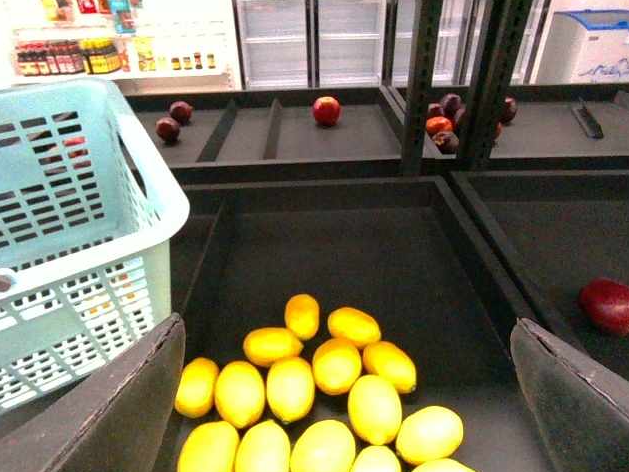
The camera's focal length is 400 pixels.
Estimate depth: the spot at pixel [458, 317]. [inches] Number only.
24.4
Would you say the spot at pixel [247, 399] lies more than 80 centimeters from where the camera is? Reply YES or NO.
NO.
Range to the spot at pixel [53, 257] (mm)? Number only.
499
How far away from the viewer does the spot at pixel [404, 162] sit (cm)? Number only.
85.3
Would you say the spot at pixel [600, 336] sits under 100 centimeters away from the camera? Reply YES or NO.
YES.
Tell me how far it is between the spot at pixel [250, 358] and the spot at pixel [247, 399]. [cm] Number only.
8.1
